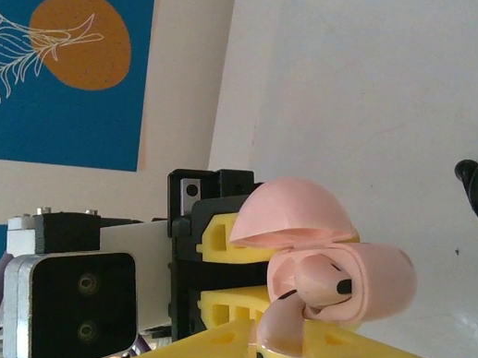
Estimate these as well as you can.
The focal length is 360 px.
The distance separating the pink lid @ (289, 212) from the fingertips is 0.03 m.
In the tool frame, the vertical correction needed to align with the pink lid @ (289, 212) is 0.03 m up.
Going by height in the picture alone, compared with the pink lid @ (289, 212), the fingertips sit lower.
